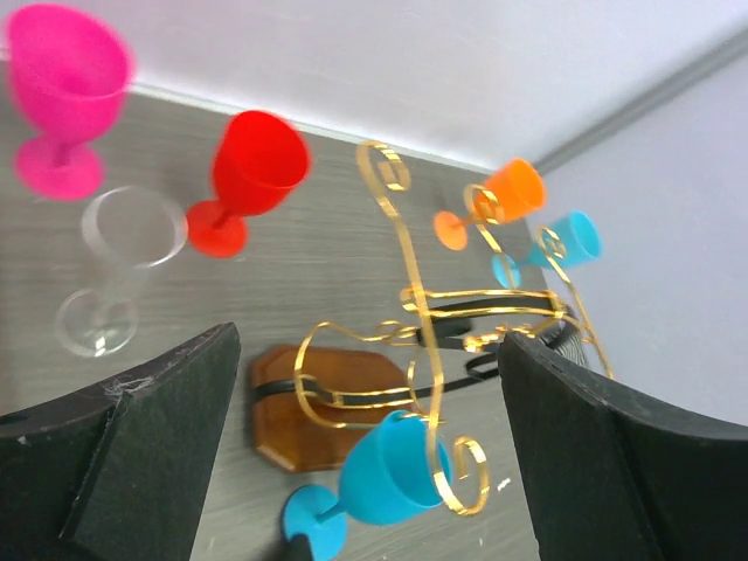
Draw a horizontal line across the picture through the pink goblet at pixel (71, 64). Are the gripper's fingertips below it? Yes.
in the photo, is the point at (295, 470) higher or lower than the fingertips The point at (295, 470) is lower in the photo.
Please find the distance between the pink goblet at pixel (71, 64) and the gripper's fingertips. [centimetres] About 40.4 cm straight-line.
